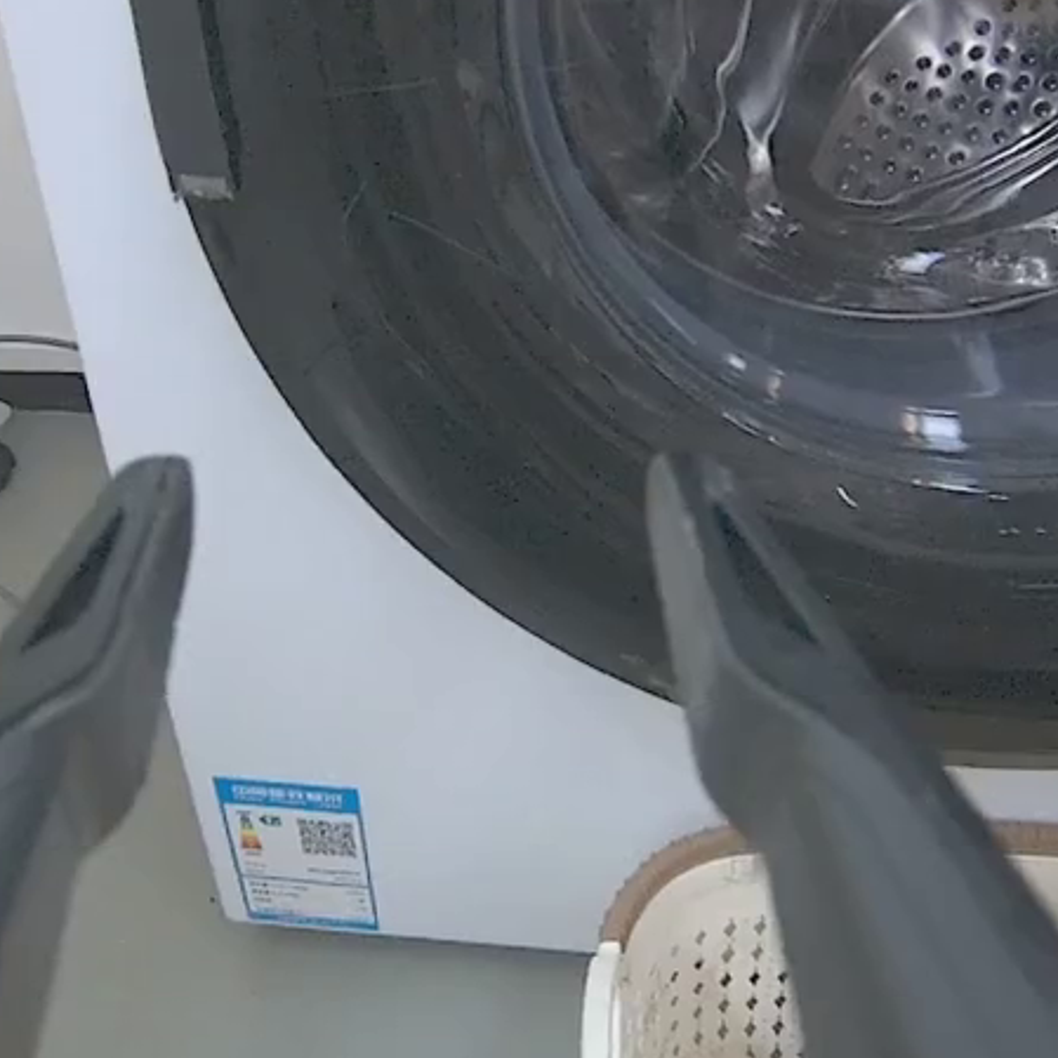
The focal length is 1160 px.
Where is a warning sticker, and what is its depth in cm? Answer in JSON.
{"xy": [293, 823], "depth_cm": 54.4}
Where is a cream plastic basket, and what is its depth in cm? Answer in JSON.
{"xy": [691, 971], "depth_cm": 49.7}
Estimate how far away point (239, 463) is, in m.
0.431
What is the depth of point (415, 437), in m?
0.377
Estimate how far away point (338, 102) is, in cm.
33.0
